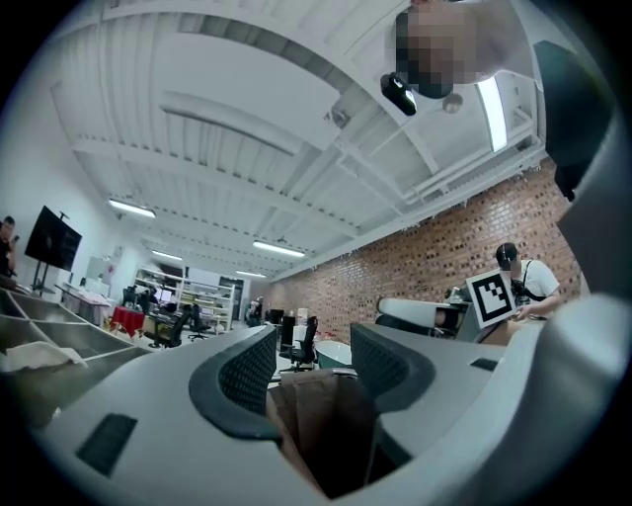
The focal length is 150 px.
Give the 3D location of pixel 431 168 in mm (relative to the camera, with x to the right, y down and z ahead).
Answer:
(1522, -1096, 1513)

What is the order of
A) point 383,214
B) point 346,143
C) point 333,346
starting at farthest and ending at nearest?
point 383,214 → point 333,346 → point 346,143

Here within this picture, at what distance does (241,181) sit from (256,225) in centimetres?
132.1

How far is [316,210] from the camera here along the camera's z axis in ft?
8.826

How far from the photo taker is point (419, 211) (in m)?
2.253

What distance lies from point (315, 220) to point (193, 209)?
2.532m

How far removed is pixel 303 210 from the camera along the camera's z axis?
253.9 centimetres

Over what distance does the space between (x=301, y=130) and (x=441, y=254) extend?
270.1cm

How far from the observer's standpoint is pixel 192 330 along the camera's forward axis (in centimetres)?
334.4

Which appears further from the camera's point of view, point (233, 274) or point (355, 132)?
point (233, 274)

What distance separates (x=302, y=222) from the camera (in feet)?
9.887

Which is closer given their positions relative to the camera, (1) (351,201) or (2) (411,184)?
(2) (411,184)

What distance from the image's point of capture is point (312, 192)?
2.288 meters

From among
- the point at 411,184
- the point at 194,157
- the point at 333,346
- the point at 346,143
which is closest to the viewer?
the point at 346,143

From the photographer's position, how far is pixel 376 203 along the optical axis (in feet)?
8.138

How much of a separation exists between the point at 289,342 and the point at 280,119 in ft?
13.511

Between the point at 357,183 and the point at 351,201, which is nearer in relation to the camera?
the point at 357,183

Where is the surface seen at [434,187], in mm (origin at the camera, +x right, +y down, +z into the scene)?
(1789, -973, 1789)

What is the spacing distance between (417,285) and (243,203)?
11.182ft

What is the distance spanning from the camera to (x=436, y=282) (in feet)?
6.691

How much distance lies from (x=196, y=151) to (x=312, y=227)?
8.042ft

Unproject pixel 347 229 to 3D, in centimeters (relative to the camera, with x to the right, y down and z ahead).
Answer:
(68.7, -47.4, 313.1)

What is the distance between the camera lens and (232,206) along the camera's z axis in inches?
98.99
